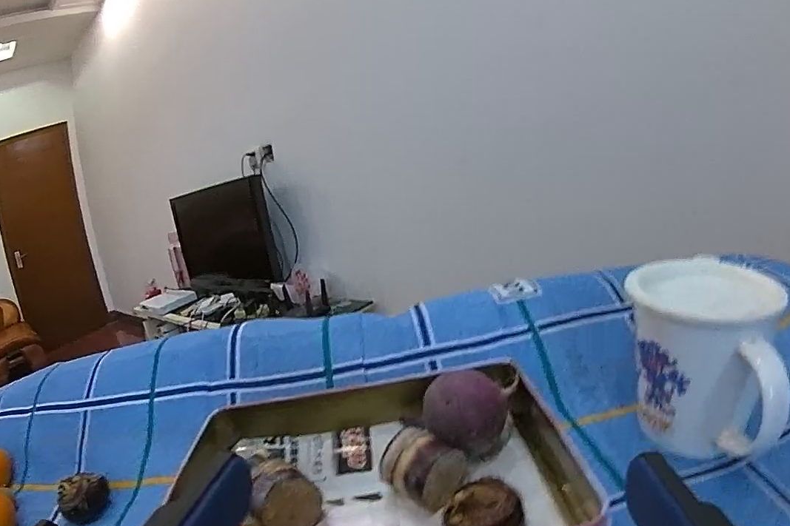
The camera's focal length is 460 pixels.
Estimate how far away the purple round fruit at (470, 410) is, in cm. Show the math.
True size ~ 5.0 cm
Edge pixels: (427, 390), (506, 427)
Apparent size = sqrt((506 - 427)**2 + (427 - 390)**2) = 87 px
Depth = focal length * true size / apparent size = 460 * 5.0 / 87 = 26.4 cm
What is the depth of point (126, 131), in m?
2.392
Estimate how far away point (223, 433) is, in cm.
27.1
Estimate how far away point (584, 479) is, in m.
0.176
